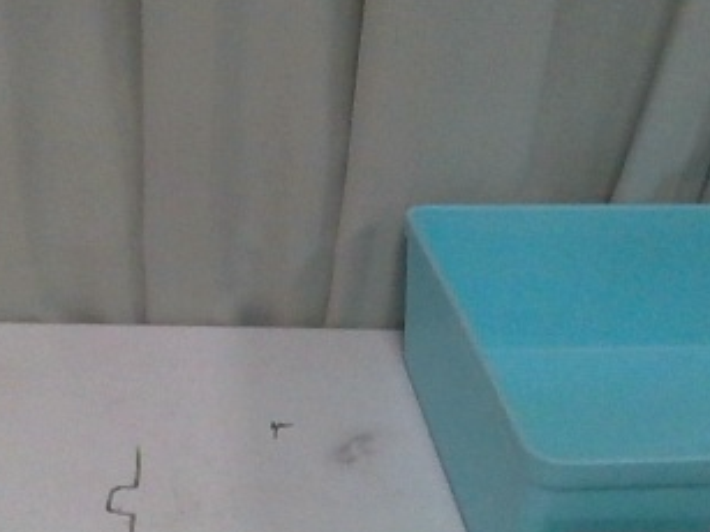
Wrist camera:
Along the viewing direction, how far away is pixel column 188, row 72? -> Roughly 0.511 m.
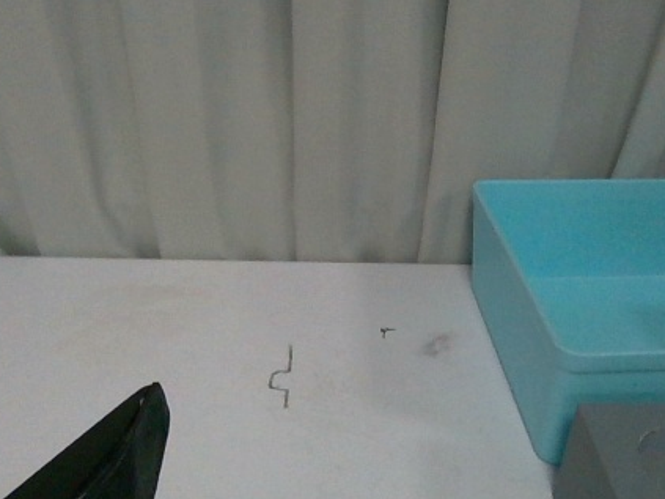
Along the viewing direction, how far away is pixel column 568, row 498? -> Roughly 0.355 m.
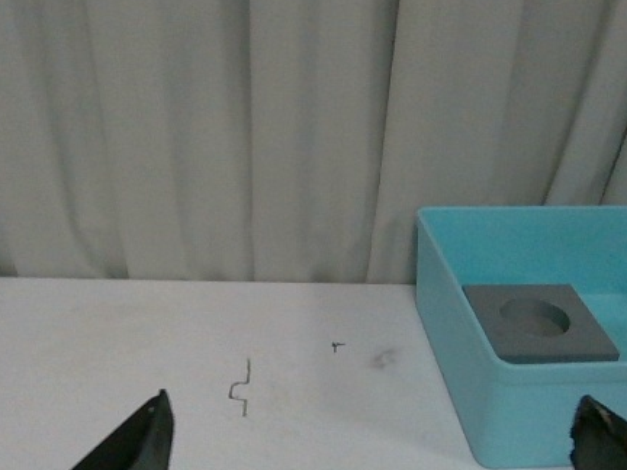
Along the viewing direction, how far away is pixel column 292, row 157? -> Roughly 0.541 m.
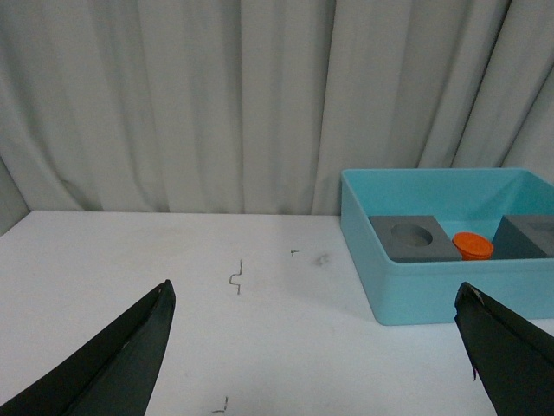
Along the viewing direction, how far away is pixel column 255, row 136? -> Roughly 0.529 m.
